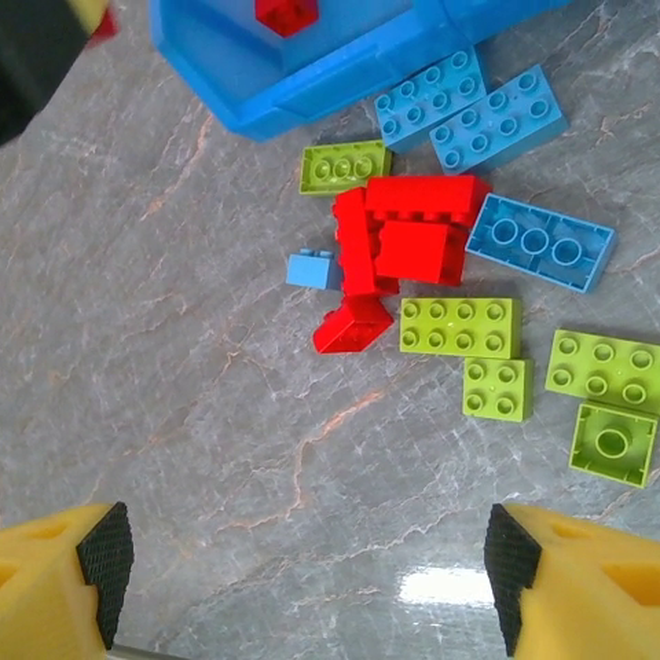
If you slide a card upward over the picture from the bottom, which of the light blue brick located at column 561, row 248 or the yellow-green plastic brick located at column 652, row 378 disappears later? the light blue brick
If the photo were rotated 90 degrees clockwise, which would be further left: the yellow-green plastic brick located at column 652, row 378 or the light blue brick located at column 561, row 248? the yellow-green plastic brick
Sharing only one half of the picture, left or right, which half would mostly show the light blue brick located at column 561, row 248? right
